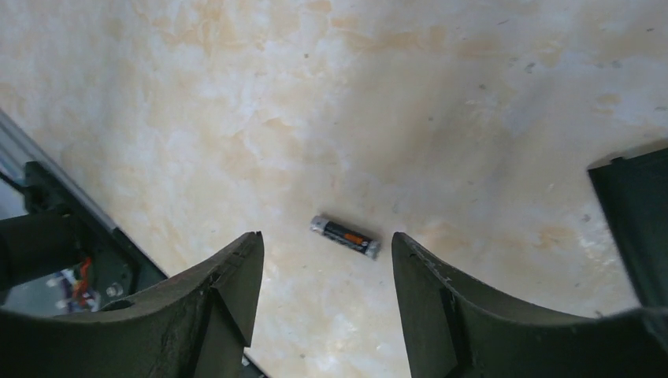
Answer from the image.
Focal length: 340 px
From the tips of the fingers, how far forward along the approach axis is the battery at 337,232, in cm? Something like 2.9 centimetres.
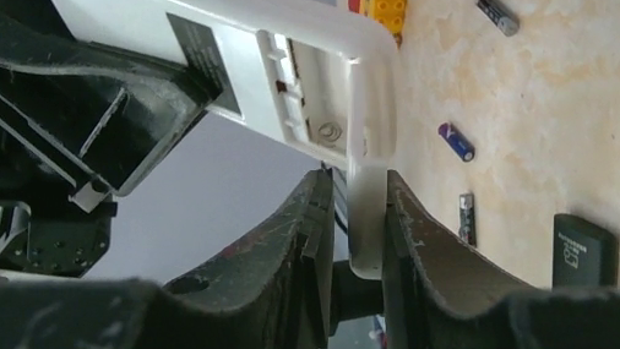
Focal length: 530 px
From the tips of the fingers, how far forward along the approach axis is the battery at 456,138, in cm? Something like 16.4 centimetres.
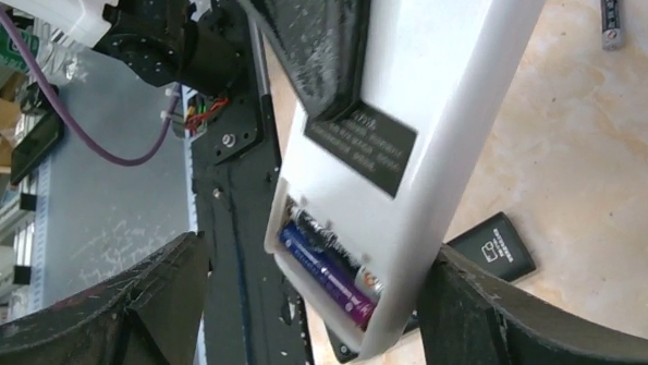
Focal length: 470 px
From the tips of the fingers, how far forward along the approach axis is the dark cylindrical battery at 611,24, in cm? Something like 16.3 centimetres.
